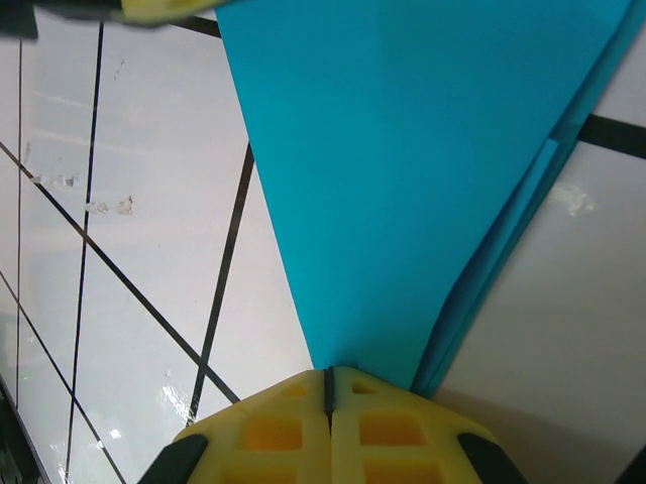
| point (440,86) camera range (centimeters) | 7.0 |
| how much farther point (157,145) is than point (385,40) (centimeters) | 5.9 |
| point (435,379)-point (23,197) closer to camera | point (435,379) |
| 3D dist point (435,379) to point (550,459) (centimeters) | 2.3 |
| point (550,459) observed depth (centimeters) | 6.7 |
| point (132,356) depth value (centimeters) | 16.7 |
